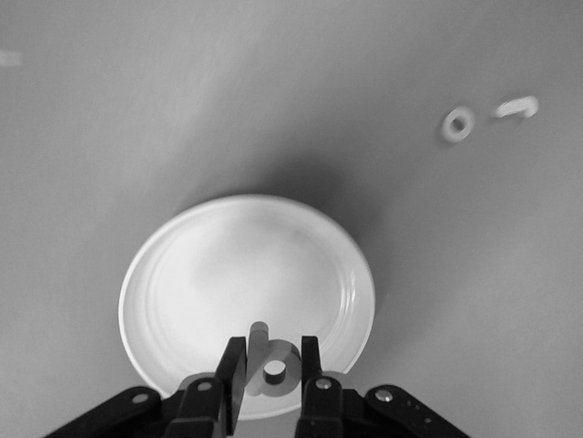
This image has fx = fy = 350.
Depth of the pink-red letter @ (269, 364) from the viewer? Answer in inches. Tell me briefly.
Depth: 6.2 inches.
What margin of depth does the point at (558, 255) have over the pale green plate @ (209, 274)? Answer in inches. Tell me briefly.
Roughly 1.9 inches farther from the camera.
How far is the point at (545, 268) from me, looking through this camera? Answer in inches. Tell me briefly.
I'd estimate 13.1 inches.
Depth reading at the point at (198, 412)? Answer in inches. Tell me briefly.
That's 3.9 inches.
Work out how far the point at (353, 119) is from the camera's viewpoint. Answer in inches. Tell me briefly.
About 10.5 inches from the camera.
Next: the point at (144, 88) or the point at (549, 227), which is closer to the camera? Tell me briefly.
The point at (144, 88) is closer to the camera.
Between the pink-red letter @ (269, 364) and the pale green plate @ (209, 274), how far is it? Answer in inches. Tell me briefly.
About 5.5 inches.
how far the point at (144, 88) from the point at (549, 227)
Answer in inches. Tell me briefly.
14.1 inches
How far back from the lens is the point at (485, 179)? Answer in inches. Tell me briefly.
Somewhere near 11.7 inches.
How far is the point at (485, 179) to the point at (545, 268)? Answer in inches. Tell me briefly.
My estimate is 4.6 inches.
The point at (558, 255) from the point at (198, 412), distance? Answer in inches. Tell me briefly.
Best guess: 14.2 inches.
